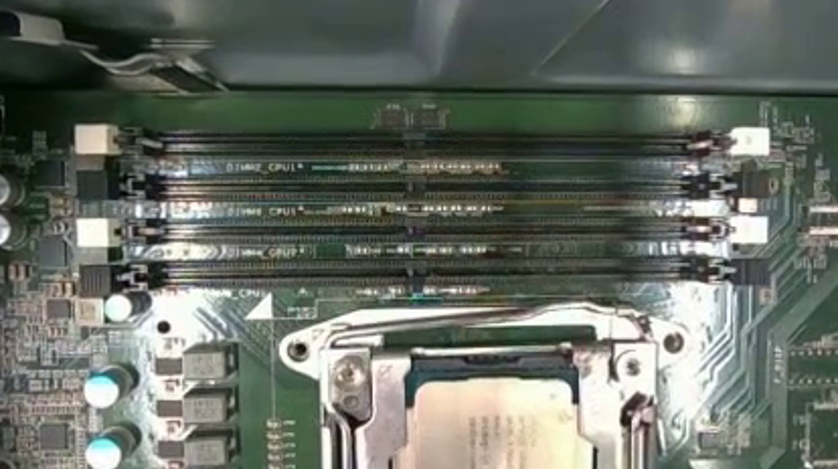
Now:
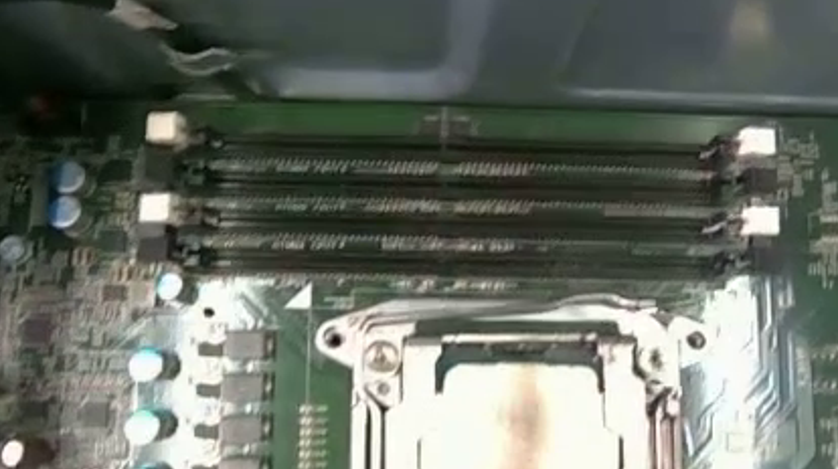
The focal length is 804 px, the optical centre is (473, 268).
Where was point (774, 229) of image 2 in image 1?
[762, 236]
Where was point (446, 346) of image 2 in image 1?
[415, 359]
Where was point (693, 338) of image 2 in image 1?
[671, 340]
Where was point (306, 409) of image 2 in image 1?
[273, 423]
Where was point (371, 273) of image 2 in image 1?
[335, 280]
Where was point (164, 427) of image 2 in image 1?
[127, 447]
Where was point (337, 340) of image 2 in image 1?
[301, 352]
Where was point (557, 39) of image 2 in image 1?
[536, 49]
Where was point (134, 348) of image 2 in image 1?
[87, 367]
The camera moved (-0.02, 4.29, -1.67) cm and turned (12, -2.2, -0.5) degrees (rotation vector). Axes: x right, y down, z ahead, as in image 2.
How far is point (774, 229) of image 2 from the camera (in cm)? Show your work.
Same point in image 1: (762, 236)
Lens distortion: small
Without the rotation = (762, 236) rotated by (-12, 2.2, 0.5) degrees = (801, 409)
Disparity in y = 409 − 229 = 180 px
Pixels from centre = 409 − 268 = 141 px
Depth = (focal length × move down − pixels from centre × move ahead) ÷ disparity = (804 × 4.29 − 141 × (-1.67)) ÷ 180 = (3449.16 − (-235.47)) ÷ 180 = 3684.63 ÷ 180 = 20.5 cm
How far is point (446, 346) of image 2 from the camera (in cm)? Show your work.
Same point in image 1: (415, 359)
Lens distortion: small
Without the rotation = (415, 359) rotated by (-12, 2.2, 0.5) degrees = (442, 536)
Disparity in y = 536 − 346 = 190 px
Pixels from centre = 536 − 268 = 268 px
Depth = (focal length × move down − pixels from centre × move ahead) ÷ disparity = (804 × 4.29 − 268 × (-1.67)) ÷ 190 = (3449.16 − (-447.56)) ÷ 190 = 3896.72 ÷ 190 = 20.5 cm
